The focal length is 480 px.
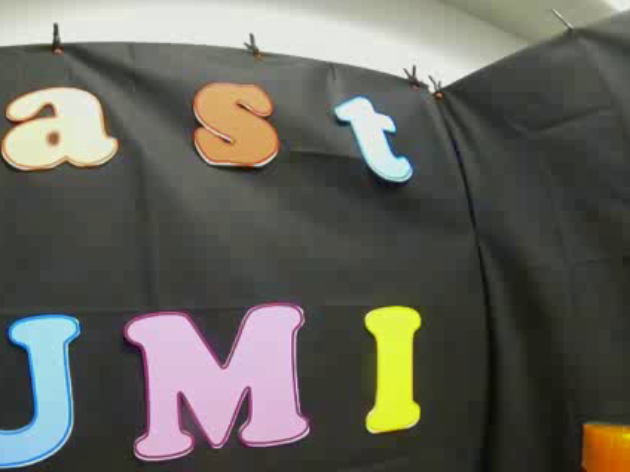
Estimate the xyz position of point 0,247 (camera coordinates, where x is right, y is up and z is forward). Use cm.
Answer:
(-54.6, -0.3, 71.0)

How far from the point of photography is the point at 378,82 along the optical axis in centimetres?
121.9

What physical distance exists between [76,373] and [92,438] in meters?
0.14

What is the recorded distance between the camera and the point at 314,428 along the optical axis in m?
0.85

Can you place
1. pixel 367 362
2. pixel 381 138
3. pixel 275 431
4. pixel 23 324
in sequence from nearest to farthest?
pixel 23 324
pixel 275 431
pixel 367 362
pixel 381 138

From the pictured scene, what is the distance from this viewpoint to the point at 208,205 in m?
0.94

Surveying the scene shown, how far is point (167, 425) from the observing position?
74.8 cm

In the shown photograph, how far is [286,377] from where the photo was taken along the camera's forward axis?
34.40 inches

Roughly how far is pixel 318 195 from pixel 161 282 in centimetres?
40.1

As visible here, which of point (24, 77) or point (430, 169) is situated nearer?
point (24, 77)

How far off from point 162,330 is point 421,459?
2.135 ft

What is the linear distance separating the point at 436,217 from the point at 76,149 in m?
0.81

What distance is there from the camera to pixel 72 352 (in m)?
0.71

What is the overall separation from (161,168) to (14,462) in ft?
2.30

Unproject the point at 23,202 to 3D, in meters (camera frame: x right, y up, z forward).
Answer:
(-0.522, 0.091, 0.761)

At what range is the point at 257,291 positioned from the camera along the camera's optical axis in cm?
90.9

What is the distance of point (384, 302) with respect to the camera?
1.00 meters

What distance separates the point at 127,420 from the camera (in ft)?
2.35

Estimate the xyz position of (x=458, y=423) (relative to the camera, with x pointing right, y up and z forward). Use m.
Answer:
(0.378, -0.435, 1.018)

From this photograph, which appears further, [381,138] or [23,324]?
[381,138]

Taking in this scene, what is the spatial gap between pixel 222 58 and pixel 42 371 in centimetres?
91.8

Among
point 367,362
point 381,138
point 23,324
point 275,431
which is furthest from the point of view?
point 381,138
